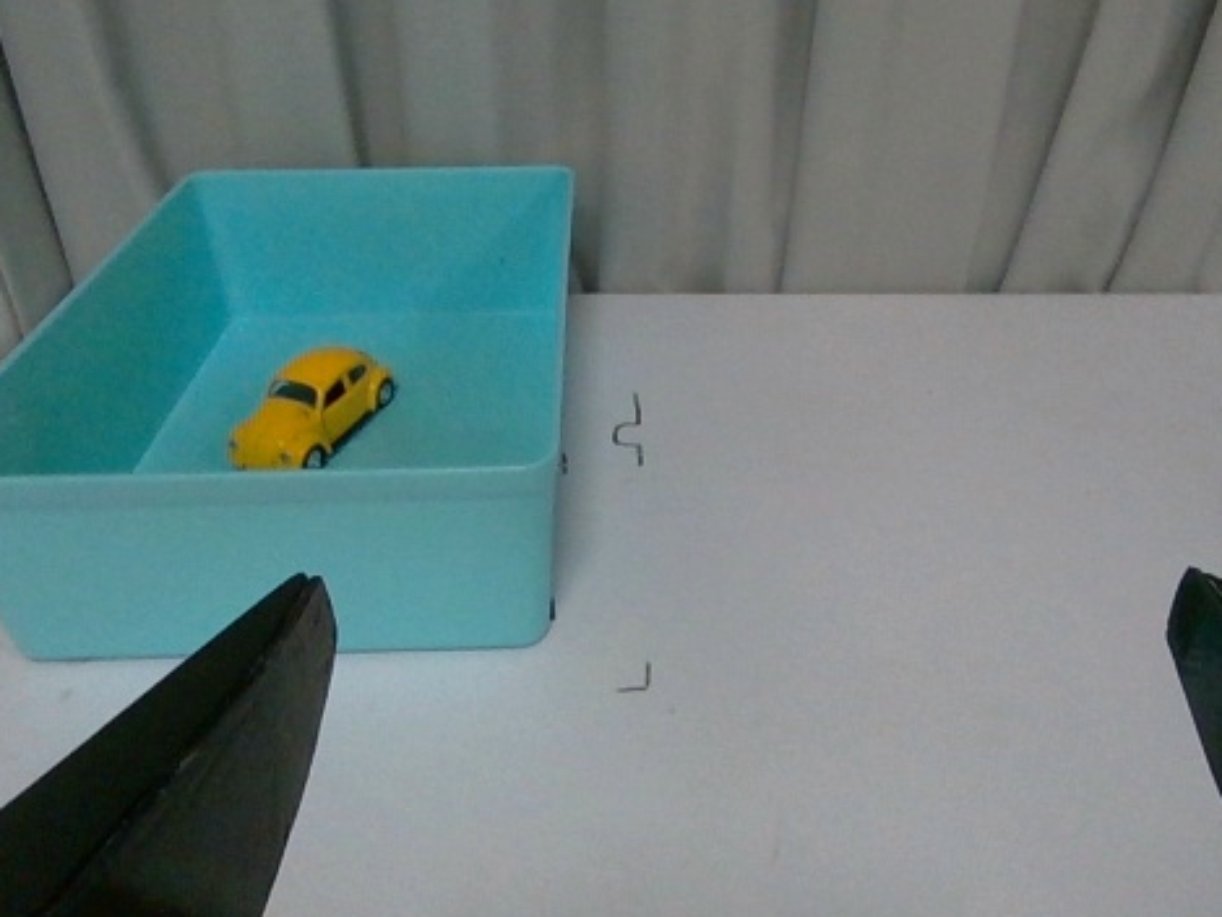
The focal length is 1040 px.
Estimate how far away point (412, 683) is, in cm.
41.7
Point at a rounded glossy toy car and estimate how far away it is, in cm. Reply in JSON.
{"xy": [326, 389], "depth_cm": 51.5}
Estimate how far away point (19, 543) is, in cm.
37.2
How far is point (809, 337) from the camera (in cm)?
67.5
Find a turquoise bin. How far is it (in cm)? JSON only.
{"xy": [32, 451], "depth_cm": 43.6}
